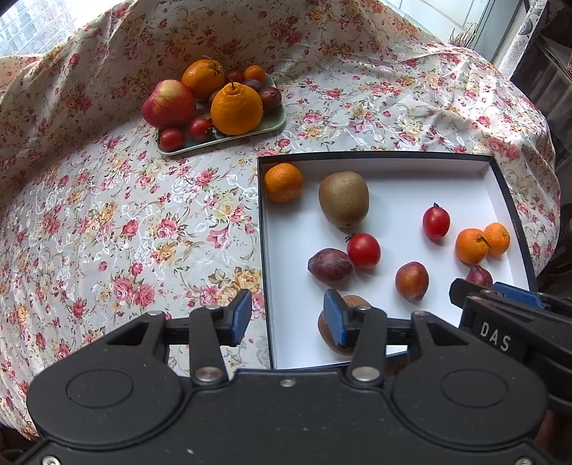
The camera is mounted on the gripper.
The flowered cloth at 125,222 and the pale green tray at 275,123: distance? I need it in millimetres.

~241 mm

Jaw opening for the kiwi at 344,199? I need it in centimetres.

~5.1 cm

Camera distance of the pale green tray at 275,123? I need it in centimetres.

~34.9 cm

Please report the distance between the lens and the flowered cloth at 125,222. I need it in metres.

~0.296 m

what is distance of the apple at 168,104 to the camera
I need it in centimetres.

~29.3 cm

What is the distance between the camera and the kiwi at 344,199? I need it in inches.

~10.1 in

